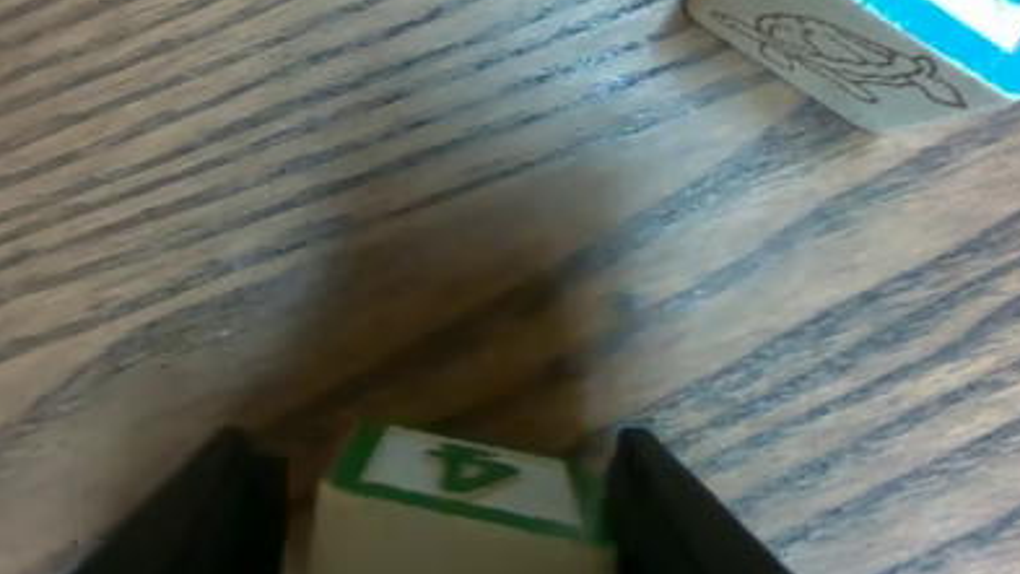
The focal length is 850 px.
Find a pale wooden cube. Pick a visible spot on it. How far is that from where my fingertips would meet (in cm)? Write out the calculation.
Where the fingertips would meet: at (404, 477), depth ≈ 9.5 cm
Pale wooden cube: at (458, 528), depth ≈ 7.9 cm
Ahead = object depth - fingertip depth = 7.9 - 9.5 = -1.6 cm
Right of the fingertips ≈ 0.5 cm
Down from the fingertips ≈ -0.1 cm
Distance = √(ahead² + right² + down²) = √((-1.6)² + 0.5² + (-0.1)²) = 1.7 cm
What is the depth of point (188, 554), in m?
0.071
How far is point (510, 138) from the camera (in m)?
0.111
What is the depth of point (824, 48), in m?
0.092
